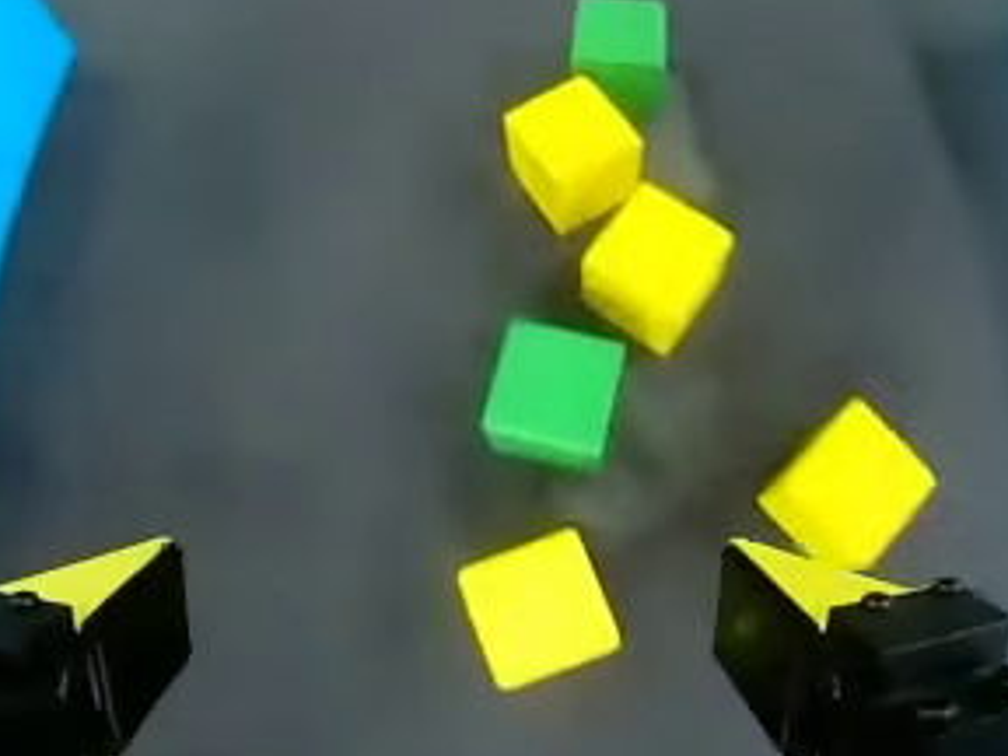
Question: Scanning the photo from top to bottom, which of the yellow cube at [652, 267] or the green cube at [551, 397] would you reach first?
Answer: the yellow cube

Question: Which of the yellow cube at [652, 267] or the green cube at [551, 397] has the larger y coordinate if y increases upward in the image?
Answer: the yellow cube

